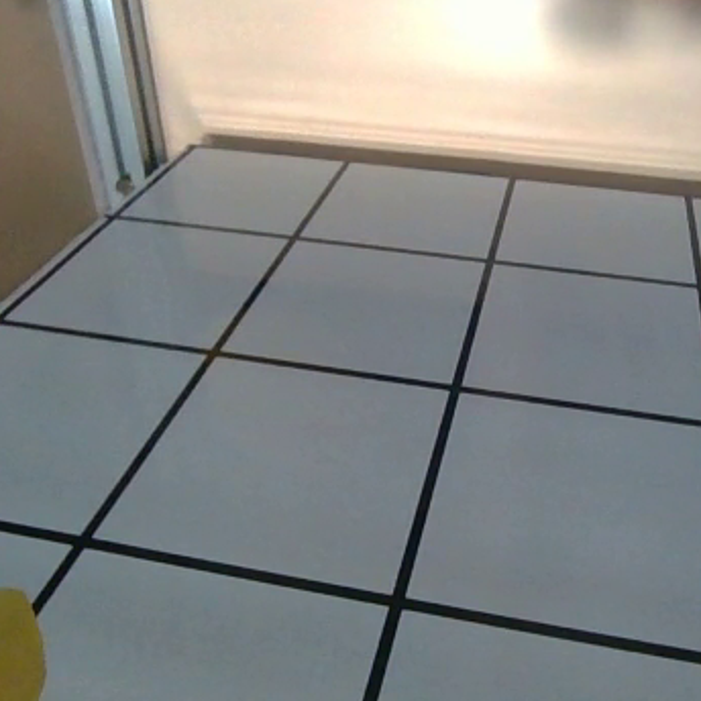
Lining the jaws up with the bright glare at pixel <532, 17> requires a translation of 6 cm right and 3 cm up.
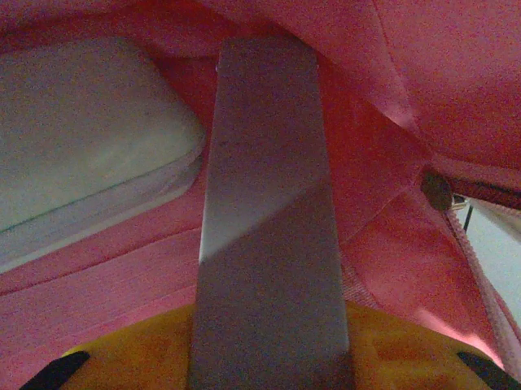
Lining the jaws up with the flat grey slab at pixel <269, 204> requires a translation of 0 cm right and 3 cm up.
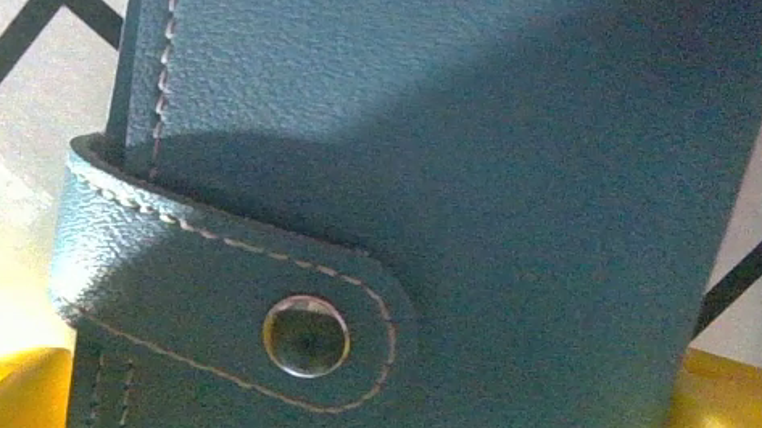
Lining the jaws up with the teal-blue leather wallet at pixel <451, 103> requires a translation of 1 cm right and 5 cm up.
